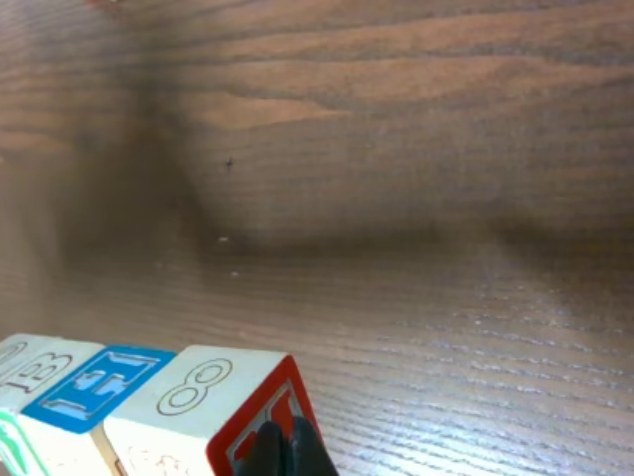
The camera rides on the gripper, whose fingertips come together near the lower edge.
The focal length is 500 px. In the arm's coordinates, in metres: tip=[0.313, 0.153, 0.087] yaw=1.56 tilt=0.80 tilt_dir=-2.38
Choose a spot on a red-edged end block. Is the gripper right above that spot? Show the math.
Red-edged end block: pixel (196, 393)
Going straight down, the gripper lands at: (435, 405)
Offset right in the image: about -0.018 m
Offset up in the image: about 0.012 m
Image right, in the arm's axes = (cos(yaw), sin(yaw)) = (cos(1.56), sin(1.56)) = (0.011, 1.000)
Image up, in the arm's axes = (-sin(yaw), cos(yaw)) = (-1.000, 0.011)
Move = offset right * image right + offset up * image up = -0.018 * (0.011, 1.000) + 0.012 * (-1.000, 0.011) = (-0.012, -0.018) m
Goal = tip + move = (0.313, 0.153) + (-0.012, -0.018) = (0.301, 0.135) m
Length of the move = sqrt((-0.012)^2 + (-0.018)^2) = 0.022 m
Lined up (within 0.02 m)? 0.022 >= 0.02, so no
